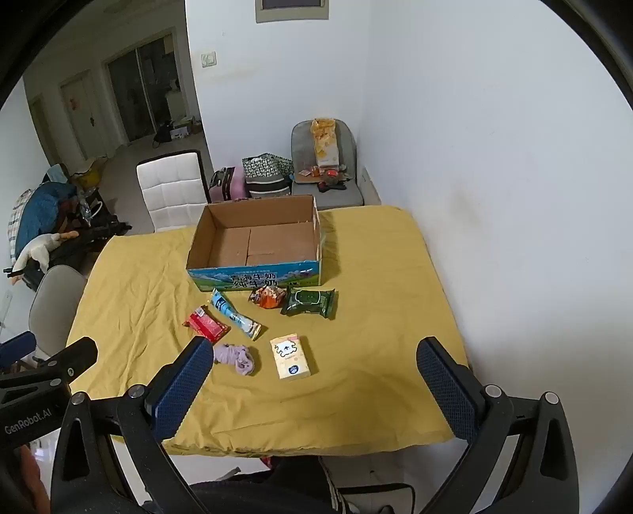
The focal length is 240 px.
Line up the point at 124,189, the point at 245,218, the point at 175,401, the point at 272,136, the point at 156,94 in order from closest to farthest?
the point at 175,401
the point at 245,218
the point at 272,136
the point at 124,189
the point at 156,94

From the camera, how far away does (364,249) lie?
26.40 inches

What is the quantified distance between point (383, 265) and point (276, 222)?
0.348m

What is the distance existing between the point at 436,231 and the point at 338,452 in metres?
0.607

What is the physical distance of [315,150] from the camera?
4.385ft

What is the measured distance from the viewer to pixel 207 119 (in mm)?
1187

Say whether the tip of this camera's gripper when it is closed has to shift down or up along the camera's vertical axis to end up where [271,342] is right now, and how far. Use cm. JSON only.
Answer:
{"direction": "down", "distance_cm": 12.1}

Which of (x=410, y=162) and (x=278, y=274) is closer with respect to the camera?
(x=278, y=274)

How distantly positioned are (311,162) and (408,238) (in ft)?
3.129

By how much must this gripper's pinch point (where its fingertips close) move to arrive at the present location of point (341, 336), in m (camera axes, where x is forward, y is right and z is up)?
(0.399, 0.062, -0.116)

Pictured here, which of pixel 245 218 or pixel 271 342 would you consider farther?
pixel 245 218

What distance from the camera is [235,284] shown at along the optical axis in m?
0.586

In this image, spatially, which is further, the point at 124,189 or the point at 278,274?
the point at 124,189

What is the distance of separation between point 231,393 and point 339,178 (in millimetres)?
1257

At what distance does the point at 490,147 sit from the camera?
0.346 m

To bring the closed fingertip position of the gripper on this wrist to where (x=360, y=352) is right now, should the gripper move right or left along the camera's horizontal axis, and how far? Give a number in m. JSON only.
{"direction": "right", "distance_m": 0.101}

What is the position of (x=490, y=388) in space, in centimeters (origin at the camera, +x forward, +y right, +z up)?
(6.5, 6.6, -4.5)

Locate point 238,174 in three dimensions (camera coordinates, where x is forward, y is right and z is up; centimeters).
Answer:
(137.8, -45.7, 57.1)

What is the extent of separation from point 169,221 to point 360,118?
123.5cm

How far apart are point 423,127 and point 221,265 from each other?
28.41 inches

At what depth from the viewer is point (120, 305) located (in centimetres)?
56.0

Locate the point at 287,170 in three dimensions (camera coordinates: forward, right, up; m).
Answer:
(1.472, -0.168, 0.619)

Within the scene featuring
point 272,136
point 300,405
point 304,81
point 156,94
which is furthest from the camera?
point 156,94

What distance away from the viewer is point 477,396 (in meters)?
0.063

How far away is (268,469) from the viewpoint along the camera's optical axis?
0.831 meters

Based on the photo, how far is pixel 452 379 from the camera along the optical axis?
7.7 cm

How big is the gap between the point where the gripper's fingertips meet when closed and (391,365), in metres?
0.417
